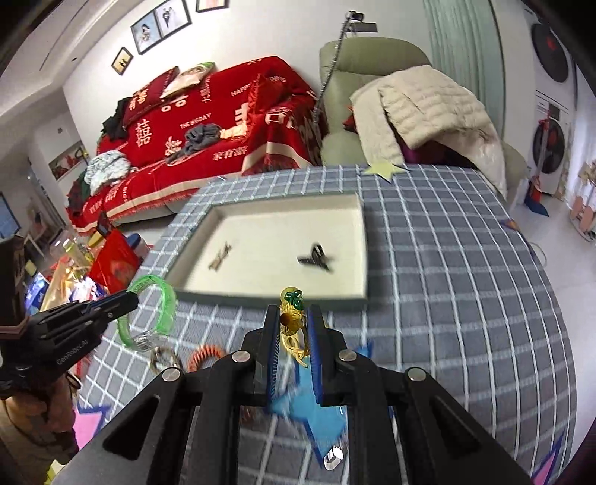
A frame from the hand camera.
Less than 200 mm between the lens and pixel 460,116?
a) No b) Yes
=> a
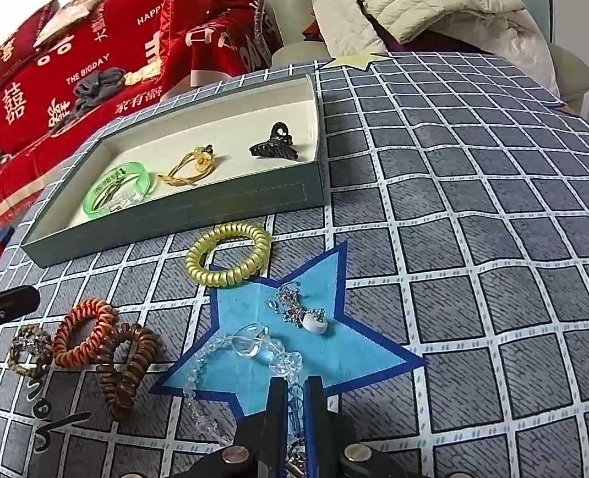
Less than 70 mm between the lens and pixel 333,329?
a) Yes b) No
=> b
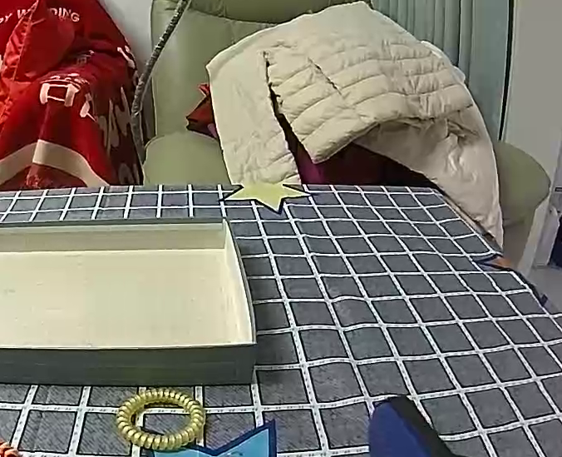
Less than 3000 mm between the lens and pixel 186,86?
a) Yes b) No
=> a
